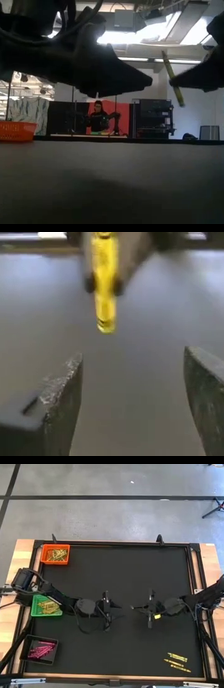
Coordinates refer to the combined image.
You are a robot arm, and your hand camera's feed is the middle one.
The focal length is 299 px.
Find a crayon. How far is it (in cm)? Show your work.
Position in the image: (105, 260)
Endpoints: (92, 252), (118, 252)
Apparent span = 118 - 92 = 26 px
Physical span ≈ 1.1 cm
Depth = focal length · physical span / apparent span = 299 · 1.1 / 26 = 12.7 cm
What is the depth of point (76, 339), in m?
0.286
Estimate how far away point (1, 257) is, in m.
0.464
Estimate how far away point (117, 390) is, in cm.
23.2
